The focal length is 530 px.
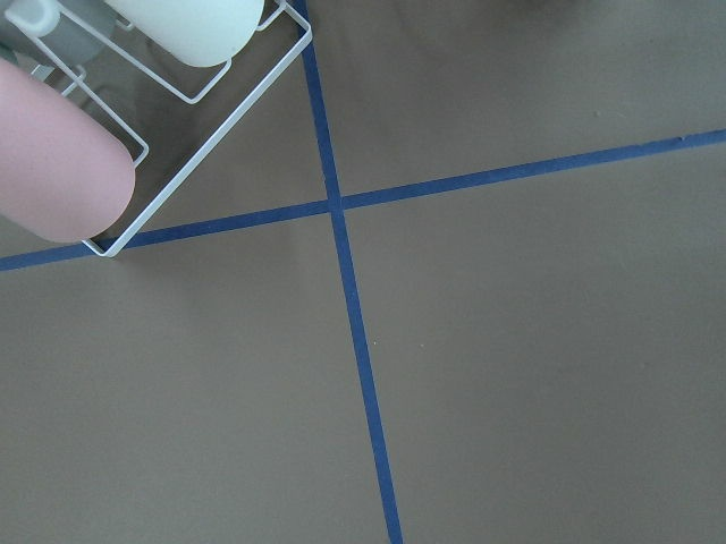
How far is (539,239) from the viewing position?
15.60 inches

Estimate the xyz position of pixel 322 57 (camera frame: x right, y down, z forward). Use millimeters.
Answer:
(-31, -164, 397)

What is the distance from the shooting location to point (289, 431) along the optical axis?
15.39 inches

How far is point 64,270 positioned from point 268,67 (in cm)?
21.4

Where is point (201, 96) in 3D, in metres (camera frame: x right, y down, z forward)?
(-0.120, -0.132, 0.390)

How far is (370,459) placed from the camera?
391mm

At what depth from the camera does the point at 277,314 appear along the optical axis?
1.289 feet

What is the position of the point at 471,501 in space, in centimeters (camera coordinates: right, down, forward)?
(8.0, 16.8, 39.2)

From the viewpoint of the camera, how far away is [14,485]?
387mm

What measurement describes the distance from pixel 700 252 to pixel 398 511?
0.981 ft

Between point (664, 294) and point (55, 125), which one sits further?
point (664, 294)

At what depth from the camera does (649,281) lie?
39.6cm

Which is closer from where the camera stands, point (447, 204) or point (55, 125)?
point (55, 125)

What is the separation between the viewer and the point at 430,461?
39.2 cm

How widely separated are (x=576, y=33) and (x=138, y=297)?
15.15 inches

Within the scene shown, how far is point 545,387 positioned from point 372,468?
14.2 cm

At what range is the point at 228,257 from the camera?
1.290ft

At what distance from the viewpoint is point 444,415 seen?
393mm

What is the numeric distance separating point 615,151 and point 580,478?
24.8 cm

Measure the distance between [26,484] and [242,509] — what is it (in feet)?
0.53

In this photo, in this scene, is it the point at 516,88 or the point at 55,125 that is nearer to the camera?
the point at 55,125
